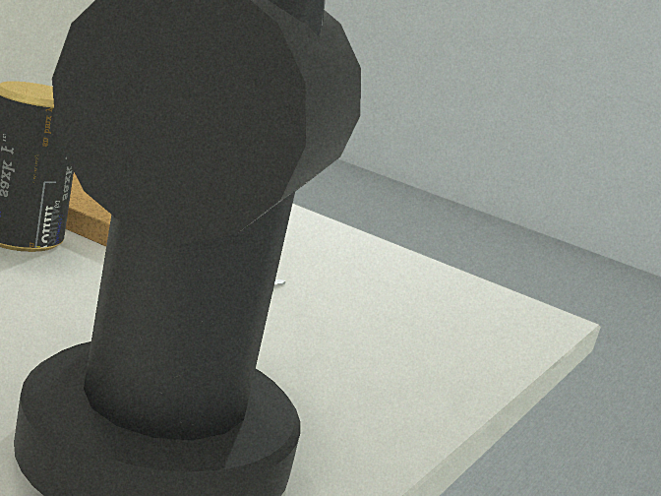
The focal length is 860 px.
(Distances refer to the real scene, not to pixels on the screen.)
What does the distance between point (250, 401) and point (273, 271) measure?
87 mm

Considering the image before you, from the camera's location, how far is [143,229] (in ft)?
1.17

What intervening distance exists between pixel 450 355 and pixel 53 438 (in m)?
0.36

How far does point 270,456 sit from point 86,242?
1.227 ft

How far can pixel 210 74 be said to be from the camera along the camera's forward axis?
0.34 meters

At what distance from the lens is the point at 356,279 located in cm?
79.6

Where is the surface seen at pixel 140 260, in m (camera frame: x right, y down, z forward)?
(-0.085, 0.005, 0.383)

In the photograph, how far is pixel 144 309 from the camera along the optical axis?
387 millimetres

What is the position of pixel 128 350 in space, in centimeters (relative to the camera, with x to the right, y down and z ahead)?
(-9.3, 4.7, 39.4)

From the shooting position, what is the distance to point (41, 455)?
1.285 feet

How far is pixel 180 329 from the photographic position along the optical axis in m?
0.39

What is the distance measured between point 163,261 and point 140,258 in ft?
0.04

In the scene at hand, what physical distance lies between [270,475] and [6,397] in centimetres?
16.3

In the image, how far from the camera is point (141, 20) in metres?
0.34

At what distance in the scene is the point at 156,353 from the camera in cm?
39.1

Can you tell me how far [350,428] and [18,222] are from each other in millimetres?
314

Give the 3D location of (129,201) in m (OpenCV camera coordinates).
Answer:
(-0.083, -0.019, 0.356)

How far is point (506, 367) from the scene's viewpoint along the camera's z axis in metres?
0.68
